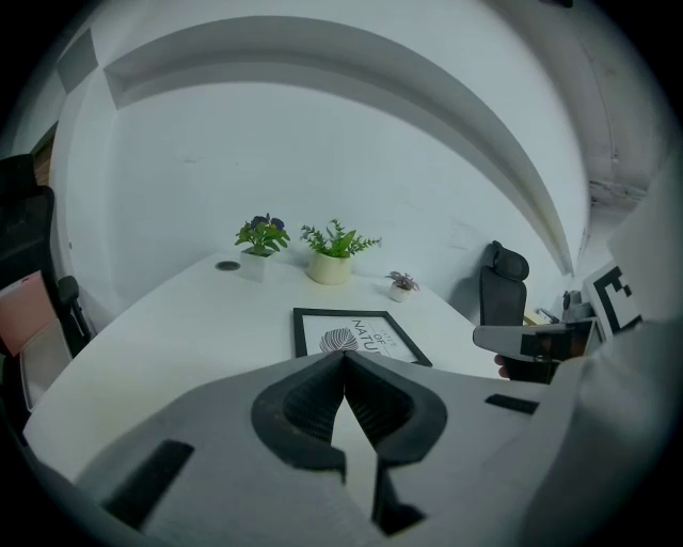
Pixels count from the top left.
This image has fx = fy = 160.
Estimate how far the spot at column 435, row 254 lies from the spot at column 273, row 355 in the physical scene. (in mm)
678 millimeters
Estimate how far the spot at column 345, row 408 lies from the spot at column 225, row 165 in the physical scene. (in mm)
631 millimeters
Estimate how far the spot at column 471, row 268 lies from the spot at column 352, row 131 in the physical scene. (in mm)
811 millimeters
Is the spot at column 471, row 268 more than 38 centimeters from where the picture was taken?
yes
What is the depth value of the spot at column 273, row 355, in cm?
19.0 centimeters
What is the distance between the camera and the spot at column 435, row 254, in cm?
62.3 centimeters
